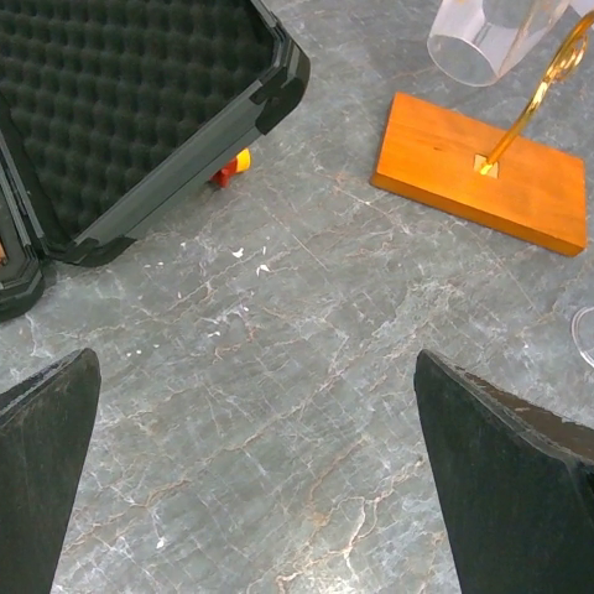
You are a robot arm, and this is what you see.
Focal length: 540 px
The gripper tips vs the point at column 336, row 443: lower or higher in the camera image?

In the camera image, the gripper tips appear higher than the point at column 336, row 443.

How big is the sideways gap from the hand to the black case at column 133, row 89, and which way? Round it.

Maybe 9cm to the left.

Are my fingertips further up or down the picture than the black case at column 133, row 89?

In the picture, the fingertips appear further down.

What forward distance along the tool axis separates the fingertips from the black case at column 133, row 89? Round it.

Something like 26cm.

